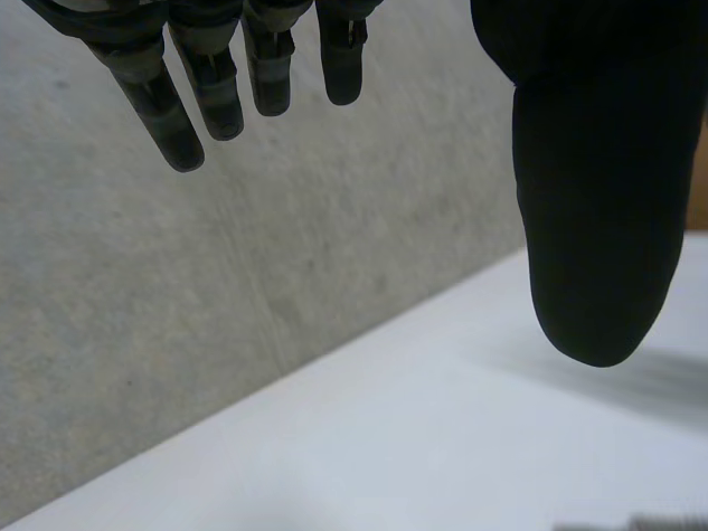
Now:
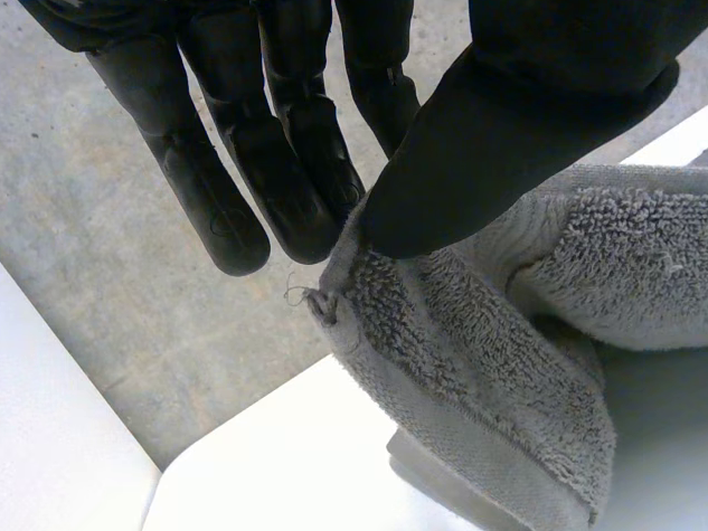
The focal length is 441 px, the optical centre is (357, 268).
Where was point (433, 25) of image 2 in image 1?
[287, 135]
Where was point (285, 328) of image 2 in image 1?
[60, 437]
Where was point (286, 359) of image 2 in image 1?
[55, 475]
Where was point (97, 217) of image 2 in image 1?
out of view
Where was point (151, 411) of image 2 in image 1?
out of view
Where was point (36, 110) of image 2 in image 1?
out of view
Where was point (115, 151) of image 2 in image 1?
out of view
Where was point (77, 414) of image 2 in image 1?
out of view
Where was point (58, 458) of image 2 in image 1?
out of view
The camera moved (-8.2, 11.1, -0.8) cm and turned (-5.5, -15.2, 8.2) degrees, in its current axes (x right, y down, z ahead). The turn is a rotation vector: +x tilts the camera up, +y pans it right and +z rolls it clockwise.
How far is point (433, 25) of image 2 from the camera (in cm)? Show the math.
In image 1: (287, 135)
Lens distortion: small
Corrected for the turn = (287, 135) rotated by (5.5, 15.2, -8.2) degrees = (382, 93)
Shift in y = 93 - 25 = 68 px
Pixels from centre = 93 - 268 = -175 px
Depth = (focal length * move down - pixels from centre * move ahead) / shift = (441 * 11.1 - (-175) * (-0.8)) / 68 = (4895.1 - 140) / 68 = 4755.1 / 68 = 69.9 cm
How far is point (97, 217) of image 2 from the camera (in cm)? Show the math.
In image 1: out of view, so can't triangulate
Estimated depth: about 59.7 cm
